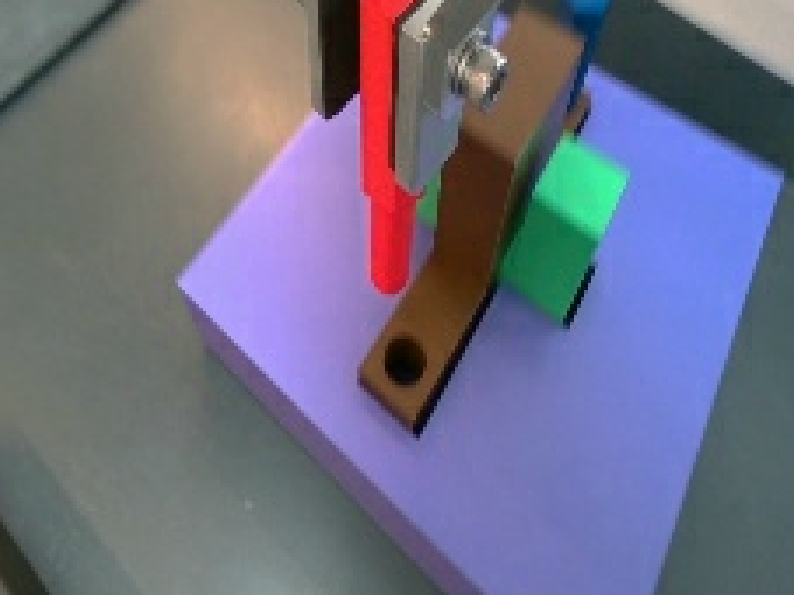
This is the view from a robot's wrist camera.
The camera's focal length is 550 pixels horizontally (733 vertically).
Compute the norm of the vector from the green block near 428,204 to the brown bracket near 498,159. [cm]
7.6 cm
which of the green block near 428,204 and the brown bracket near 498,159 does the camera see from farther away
the green block
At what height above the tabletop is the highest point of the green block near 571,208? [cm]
10.7 cm
